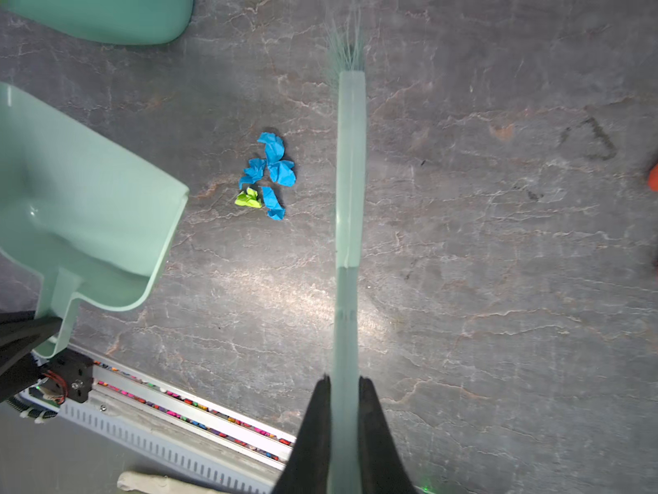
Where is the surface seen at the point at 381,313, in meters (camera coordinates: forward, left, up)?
(0.318, -0.061, -0.071)

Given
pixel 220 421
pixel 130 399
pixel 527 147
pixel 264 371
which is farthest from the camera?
pixel 130 399

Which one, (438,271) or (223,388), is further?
(223,388)

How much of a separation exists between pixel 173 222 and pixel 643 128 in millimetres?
407

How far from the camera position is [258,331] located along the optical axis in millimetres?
360

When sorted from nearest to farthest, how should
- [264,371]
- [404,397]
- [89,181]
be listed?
1. [89,181]
2. [404,397]
3. [264,371]

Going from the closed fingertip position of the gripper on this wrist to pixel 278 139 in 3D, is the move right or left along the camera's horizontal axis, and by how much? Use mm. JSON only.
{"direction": "left", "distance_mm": 57}

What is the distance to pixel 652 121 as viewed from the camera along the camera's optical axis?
0.743 ft

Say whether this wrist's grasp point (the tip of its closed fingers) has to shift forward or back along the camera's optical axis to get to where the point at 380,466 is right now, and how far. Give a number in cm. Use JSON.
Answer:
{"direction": "back", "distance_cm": 3.4}

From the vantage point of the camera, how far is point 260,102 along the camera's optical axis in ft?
0.990

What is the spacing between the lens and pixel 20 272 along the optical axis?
1.426 ft

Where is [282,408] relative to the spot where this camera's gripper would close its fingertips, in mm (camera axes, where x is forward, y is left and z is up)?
(280, 64, -151)

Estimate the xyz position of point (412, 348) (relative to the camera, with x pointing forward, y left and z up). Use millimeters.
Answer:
(318, -97, -109)

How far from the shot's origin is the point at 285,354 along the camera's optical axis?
0.358 metres

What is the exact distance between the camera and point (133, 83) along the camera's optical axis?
1.087 feet

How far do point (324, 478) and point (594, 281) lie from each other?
33.1 cm

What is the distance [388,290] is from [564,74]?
0.251 metres

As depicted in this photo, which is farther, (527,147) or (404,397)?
(404,397)

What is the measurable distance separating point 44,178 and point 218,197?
14.2 centimetres

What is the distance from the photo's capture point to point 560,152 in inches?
9.72

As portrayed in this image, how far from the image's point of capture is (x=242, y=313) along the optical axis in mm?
361

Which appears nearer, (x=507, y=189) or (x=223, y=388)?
(x=507, y=189)

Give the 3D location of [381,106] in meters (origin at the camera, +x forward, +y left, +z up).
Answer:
(0.274, -0.054, 0.133)

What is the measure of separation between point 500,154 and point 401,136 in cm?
9.6

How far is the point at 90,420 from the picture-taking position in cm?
46.0

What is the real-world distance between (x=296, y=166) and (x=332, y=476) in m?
0.276

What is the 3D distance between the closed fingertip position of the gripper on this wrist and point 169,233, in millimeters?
186
